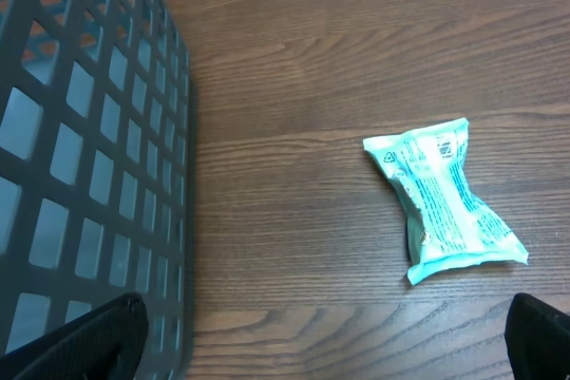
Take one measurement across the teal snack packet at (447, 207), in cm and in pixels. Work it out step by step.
True size ≈ 11.5 cm
Endpoints: (421, 127), (467, 266)
Apparent size = √((467 - 421)² + (266 - 127)²) = 146 px
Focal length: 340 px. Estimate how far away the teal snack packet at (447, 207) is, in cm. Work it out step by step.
Depth = focal length × true size / apparent size = 340 × 11.5 / 146 = 26.8 cm
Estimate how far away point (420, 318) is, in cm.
25.1
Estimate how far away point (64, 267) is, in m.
0.135
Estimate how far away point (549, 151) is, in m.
0.286
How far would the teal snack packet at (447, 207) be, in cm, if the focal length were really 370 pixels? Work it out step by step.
Depth = focal length × true size / apparent size = 370 × 11.5 / 146 = 29.1 cm
